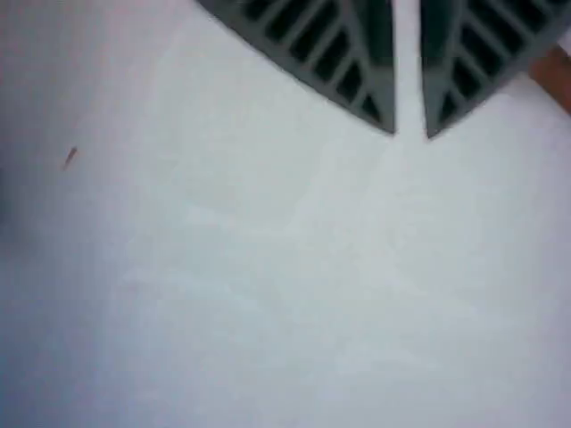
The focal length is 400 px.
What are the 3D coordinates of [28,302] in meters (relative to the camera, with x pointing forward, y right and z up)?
(0.207, -0.131, -0.046)

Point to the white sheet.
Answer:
[268,294]

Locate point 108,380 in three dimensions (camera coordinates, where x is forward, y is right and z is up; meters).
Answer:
(0.208, -0.090, -0.086)

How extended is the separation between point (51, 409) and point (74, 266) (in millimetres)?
72

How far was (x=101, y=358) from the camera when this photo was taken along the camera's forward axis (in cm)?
20.8

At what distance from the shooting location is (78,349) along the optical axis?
0.680 ft

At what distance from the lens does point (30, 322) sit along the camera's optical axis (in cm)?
20.6

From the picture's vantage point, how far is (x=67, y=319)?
0.683 feet

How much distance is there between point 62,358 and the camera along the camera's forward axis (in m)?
0.206

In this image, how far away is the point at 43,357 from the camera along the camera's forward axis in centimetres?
20.4

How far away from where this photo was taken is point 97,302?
0.211 metres

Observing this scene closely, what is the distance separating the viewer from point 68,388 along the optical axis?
8.05 inches
